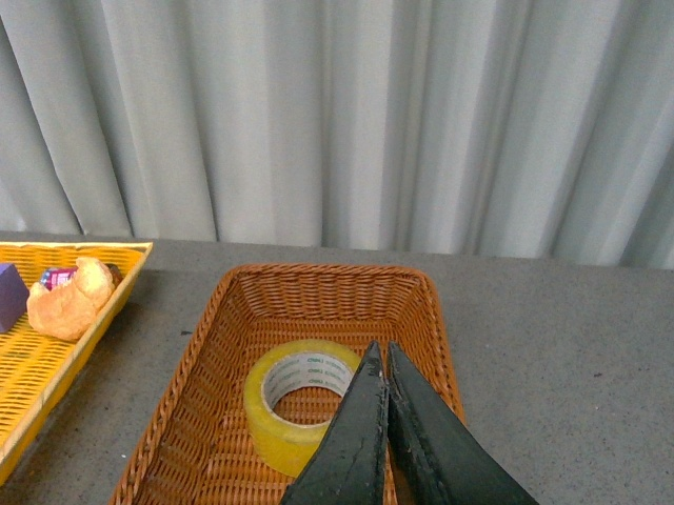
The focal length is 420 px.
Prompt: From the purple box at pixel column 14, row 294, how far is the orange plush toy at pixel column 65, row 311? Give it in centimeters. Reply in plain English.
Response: The orange plush toy at pixel column 65, row 311 lies at a distance from the purple box at pixel column 14, row 294 of about 10.5 centimeters.

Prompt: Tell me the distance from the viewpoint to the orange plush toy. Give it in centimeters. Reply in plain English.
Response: In camera coordinates, the orange plush toy has a depth of 45.5 centimeters.

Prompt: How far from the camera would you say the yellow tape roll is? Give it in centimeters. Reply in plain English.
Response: The z-distance from the camera to the yellow tape roll is 39.0 centimeters.

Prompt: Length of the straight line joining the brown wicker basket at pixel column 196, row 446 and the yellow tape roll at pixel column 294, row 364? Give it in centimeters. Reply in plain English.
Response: The real-world distance between the brown wicker basket at pixel column 196, row 446 and the yellow tape roll at pixel column 294, row 364 is approximately 10.6 centimeters.

